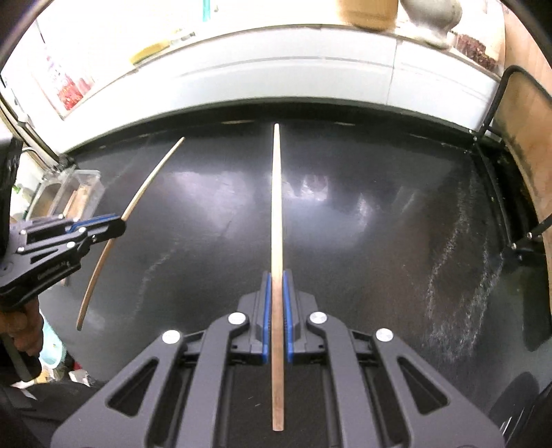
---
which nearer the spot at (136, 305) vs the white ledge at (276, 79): The spot at (136, 305).
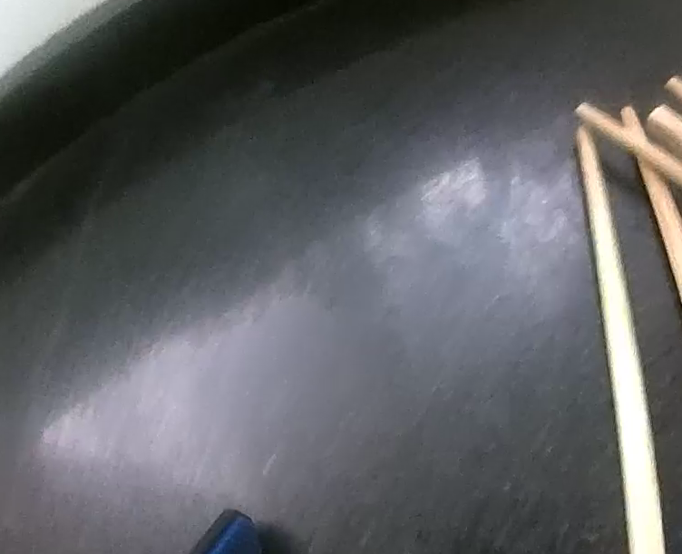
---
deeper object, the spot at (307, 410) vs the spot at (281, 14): The spot at (281, 14).
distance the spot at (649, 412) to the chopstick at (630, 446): 9 millimetres.
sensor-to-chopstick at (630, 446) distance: 103 millimetres.
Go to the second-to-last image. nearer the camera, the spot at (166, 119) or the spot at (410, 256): The spot at (410, 256).
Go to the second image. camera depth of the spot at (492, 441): 111 millimetres.
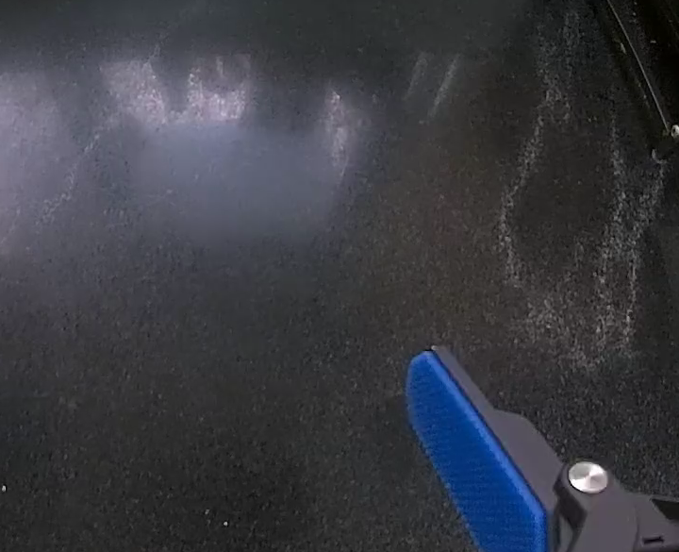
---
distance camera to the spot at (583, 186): 372 millimetres.
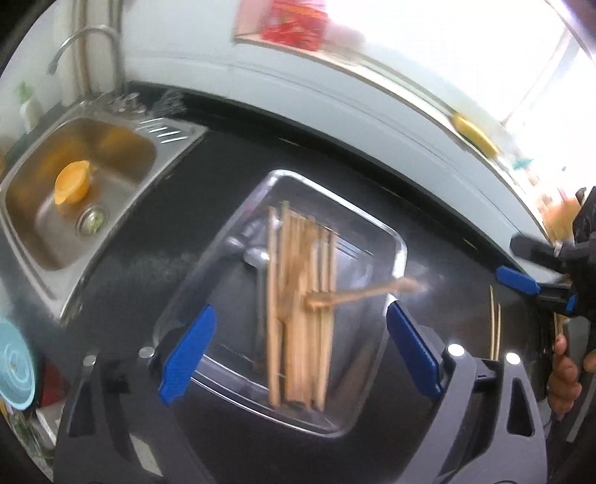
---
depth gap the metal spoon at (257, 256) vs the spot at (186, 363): 203 millimetres.
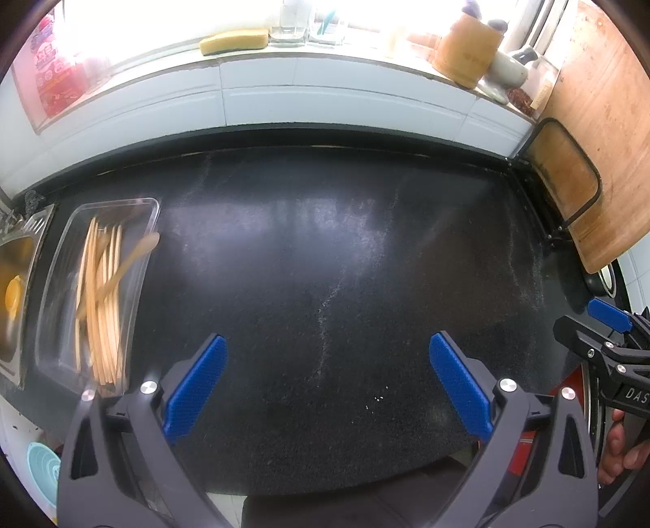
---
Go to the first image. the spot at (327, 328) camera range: 68 millimetres.
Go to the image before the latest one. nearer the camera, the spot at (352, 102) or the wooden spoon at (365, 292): The wooden spoon at (365, 292).
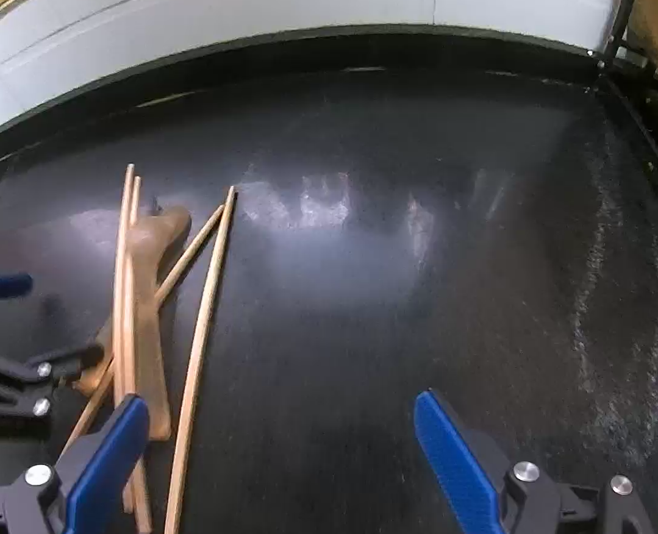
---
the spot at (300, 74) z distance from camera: 319 millimetres.
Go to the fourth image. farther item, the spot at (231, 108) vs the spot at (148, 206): The spot at (231, 108).
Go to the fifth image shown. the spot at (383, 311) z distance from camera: 299 millimetres.
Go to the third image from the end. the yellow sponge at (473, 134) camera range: 284 millimetres.
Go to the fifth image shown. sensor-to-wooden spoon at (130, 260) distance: 231 millimetres.
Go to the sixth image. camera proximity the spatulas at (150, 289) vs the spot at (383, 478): The spot at (383, 478).
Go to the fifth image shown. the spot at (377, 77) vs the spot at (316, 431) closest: The spot at (316, 431).
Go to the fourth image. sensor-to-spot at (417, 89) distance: 318 millimetres.
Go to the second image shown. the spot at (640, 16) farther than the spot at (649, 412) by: 64 millimetres.
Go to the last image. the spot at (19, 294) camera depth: 207 millimetres.
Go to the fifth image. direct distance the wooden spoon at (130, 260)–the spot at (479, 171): 677 millimetres.
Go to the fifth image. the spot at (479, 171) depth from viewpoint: 476 millimetres.
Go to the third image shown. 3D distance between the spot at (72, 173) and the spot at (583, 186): 334 millimetres.
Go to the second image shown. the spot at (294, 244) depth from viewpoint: 149 millimetres.
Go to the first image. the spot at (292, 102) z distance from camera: 306 millimetres.
